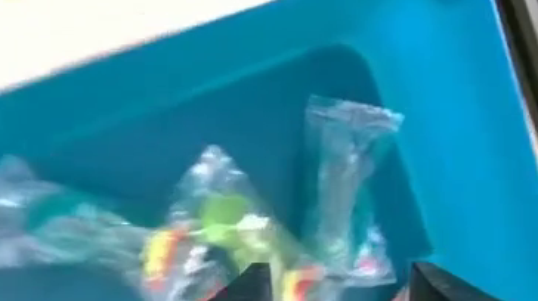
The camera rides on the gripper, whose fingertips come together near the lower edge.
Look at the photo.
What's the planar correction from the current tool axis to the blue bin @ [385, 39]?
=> Move the gripper 19 mm to the right and 51 mm up.
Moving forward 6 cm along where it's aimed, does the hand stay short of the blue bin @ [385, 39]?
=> yes
